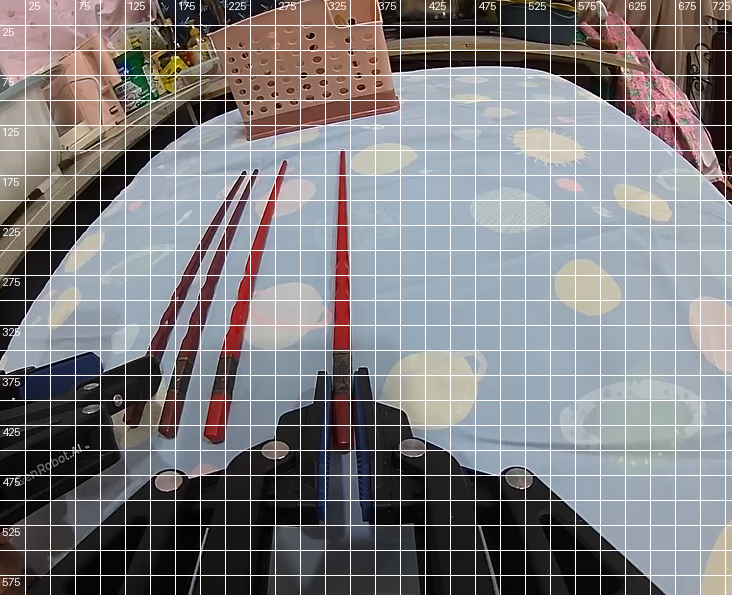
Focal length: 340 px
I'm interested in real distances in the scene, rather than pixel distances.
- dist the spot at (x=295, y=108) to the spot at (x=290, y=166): 11.5 cm.
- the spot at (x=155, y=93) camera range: 70.6 cm.
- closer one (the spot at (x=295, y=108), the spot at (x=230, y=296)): The spot at (x=230, y=296).
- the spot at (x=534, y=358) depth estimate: 12.3 cm.
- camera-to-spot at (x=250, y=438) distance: 12.1 cm.
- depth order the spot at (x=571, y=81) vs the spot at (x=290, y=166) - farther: The spot at (x=571, y=81).
